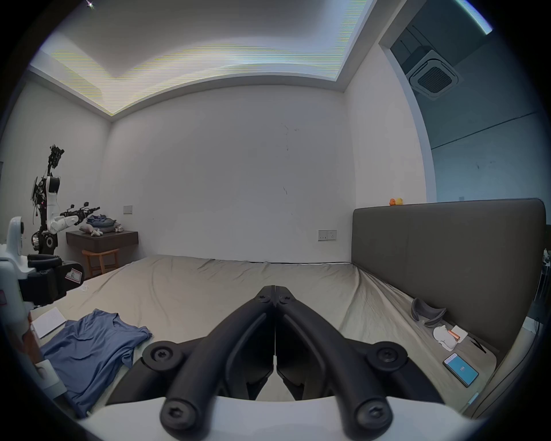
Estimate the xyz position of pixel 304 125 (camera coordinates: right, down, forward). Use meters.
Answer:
(0.289, -0.948, 1.421)

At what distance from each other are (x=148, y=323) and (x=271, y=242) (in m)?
1.140

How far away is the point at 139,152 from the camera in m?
1.365

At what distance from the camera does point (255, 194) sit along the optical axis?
1430 mm

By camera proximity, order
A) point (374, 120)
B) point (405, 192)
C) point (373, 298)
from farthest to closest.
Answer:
1. point (374, 120)
2. point (405, 192)
3. point (373, 298)

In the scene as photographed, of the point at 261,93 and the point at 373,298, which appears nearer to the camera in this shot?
the point at 373,298

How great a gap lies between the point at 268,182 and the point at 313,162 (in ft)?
1.536

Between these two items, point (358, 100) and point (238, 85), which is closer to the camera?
point (358, 100)

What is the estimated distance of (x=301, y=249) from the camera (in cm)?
145.4

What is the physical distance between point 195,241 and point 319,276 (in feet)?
3.742

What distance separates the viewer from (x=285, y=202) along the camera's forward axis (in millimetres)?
1439

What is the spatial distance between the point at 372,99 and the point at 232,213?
159.5 centimetres

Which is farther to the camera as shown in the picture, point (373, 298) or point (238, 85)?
point (238, 85)

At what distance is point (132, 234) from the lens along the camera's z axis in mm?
1330

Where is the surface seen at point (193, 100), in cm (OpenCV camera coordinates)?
(-93.0, -137.1, 137.1)

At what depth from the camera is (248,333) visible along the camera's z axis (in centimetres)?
6.3

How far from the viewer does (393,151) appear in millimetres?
856

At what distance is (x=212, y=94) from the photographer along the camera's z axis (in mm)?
1379

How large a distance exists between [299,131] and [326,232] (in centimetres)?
100.4

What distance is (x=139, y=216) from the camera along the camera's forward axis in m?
1.402

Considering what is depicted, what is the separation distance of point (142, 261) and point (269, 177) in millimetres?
1406

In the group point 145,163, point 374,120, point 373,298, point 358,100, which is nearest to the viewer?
point 373,298

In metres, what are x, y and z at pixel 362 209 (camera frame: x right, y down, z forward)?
(0.734, -0.097, 1.243)
